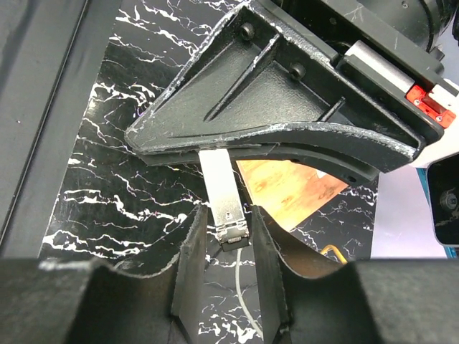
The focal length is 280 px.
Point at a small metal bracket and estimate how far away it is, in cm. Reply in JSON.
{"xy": [230, 221], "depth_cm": 12.5}
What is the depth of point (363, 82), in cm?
11.3
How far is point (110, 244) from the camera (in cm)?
39.6
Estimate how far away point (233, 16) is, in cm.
12.0
